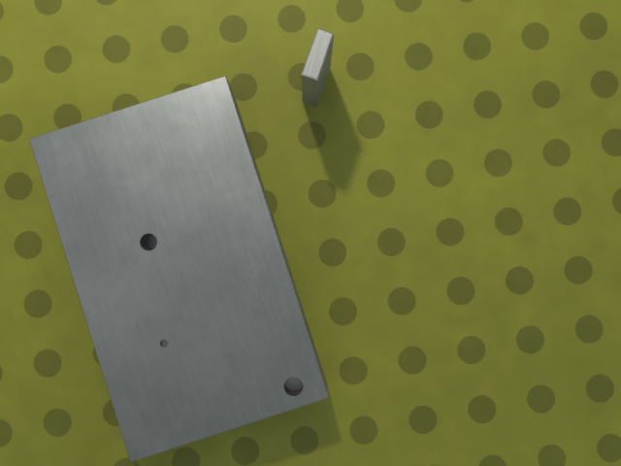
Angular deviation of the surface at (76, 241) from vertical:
90°
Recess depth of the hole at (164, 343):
0.3 cm
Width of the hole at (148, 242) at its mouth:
1.1 cm
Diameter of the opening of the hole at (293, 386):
1.2 cm
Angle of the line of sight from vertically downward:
1°
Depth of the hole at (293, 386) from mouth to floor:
1.3 cm
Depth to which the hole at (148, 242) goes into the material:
1.7 cm
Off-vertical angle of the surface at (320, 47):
90°
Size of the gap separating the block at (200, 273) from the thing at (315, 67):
4.4 cm
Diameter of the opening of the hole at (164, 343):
0.5 cm
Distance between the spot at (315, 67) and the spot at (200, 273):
14.6 cm
